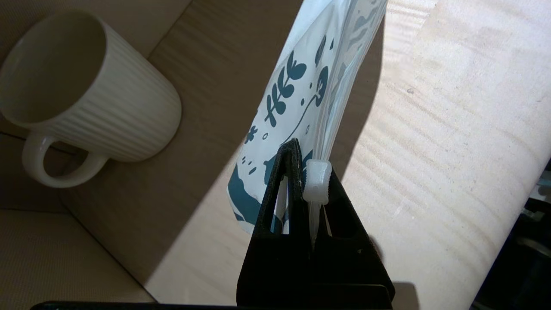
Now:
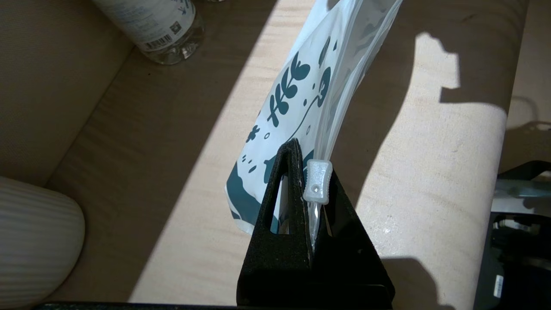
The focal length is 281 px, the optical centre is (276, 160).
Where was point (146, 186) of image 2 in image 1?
[241, 83]
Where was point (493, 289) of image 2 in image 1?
hidden
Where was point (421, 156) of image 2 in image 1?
[505, 100]
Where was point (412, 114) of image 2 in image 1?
[506, 63]
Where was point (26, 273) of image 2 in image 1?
[145, 132]
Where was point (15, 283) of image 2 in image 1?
[137, 137]
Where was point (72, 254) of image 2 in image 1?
[172, 128]
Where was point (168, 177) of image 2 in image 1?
[262, 79]
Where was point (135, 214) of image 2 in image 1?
[229, 106]
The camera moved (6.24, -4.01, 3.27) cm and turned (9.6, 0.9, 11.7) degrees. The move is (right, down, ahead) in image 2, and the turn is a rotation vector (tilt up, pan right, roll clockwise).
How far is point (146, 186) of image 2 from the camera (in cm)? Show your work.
In image 1: (241, 83)
Lens distortion: small
With the camera's turn undone = (241, 83) rotated by (-9.6, -0.9, -11.7) degrees = (228, 140)
Disparity in x = 228 - 146 = 82 px
Pixels from centre = 228 - 276 = -48 px
Depth = (focal length · move right - pixels from centre · move ahead) / disparity = (281 · 6.24 - (-48) · 3.27) / 82 = (1753.44 - (-156.96)) / 82 = 1910.4 / 82 = 23.3 cm
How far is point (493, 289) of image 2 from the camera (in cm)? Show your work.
In image 1: hidden, so can't triangulate
Depth by eye ≈ 57.8 cm
